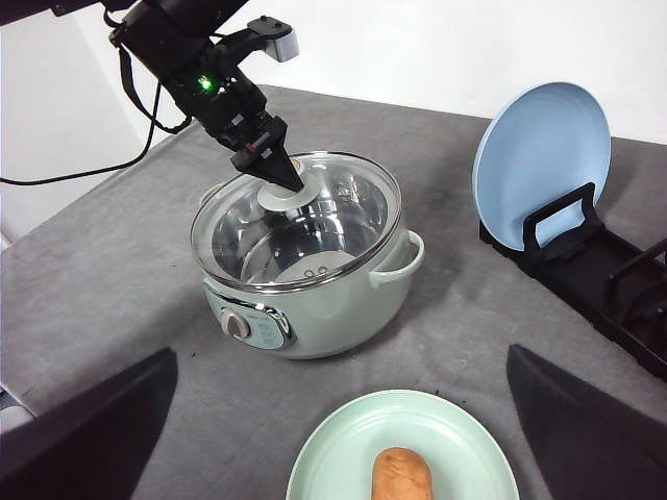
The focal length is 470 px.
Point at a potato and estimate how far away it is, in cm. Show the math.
Pixel: (401, 477)
Opposite edges: (372, 473), (430, 473)
Span in pixels = 430 − 372 = 58 px
Real span ≈ 5.0 cm
Distance = focal length × real span ÷ span in pixels = 470 × 5.0 ÷ 58 = 40.5 cm
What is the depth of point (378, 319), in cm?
51.7
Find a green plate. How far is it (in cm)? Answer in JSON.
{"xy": [438, 427], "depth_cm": 46.0}
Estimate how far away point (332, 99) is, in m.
1.012
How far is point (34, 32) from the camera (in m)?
1.258
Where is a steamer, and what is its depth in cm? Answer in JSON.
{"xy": [313, 302], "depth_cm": 46.1}
